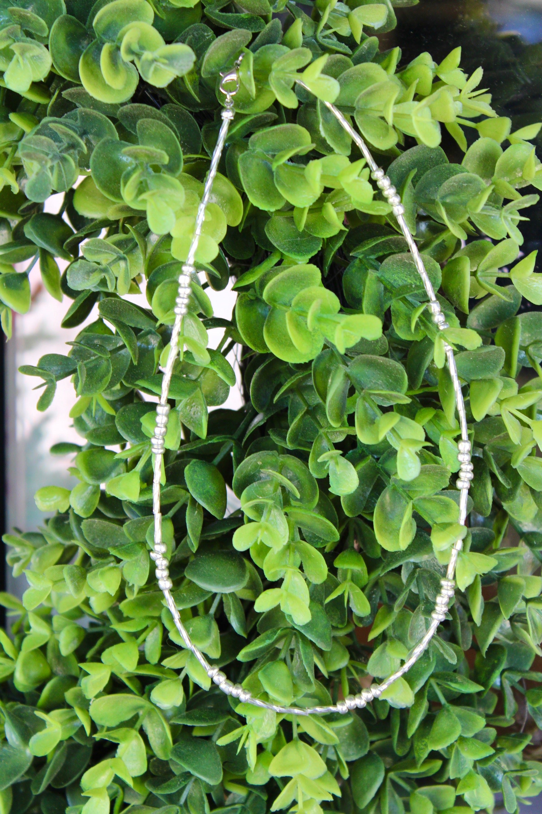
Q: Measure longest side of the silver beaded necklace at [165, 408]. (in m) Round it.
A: around 0.20 m
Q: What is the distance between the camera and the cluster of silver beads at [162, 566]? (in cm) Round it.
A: 30 cm.
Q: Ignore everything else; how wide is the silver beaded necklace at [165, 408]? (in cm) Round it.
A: About 9 cm across.
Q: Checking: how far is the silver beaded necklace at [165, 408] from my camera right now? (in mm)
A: About 286 mm.
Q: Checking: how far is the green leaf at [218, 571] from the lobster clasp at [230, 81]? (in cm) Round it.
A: Approximately 15 cm.
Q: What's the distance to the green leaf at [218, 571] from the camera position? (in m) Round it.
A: Roughly 0.30 m.
